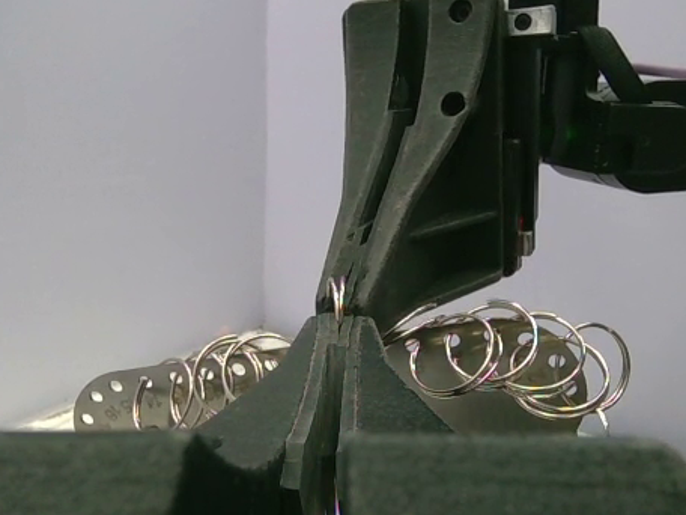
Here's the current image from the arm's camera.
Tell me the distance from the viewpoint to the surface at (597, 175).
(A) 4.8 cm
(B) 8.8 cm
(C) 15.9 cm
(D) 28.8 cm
D
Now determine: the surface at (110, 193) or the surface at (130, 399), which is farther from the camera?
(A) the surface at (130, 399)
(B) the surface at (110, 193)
B
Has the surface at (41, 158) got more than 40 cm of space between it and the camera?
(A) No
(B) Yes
B
